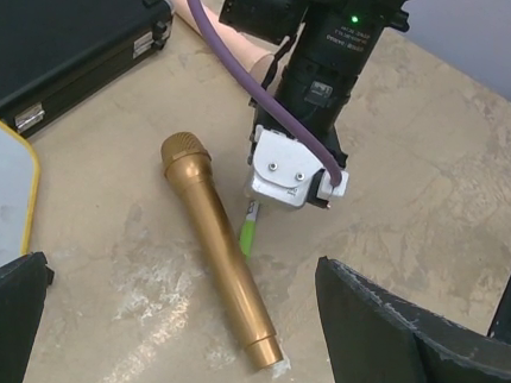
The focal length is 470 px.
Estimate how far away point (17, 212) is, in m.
0.389
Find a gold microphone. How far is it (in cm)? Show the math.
Location: (187, 161)
Endpoints: (175, 135), (262, 366)
Apparent size = sqrt((262 - 175)**2 + (366 - 135)**2) = 247 px
Physical size ~ 22.6 cm
Depth = focal length * physical size / apparent size = 470 * 22.6 / 247 = 43.0 cm
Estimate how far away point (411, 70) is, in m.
0.677
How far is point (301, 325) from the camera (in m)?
0.414
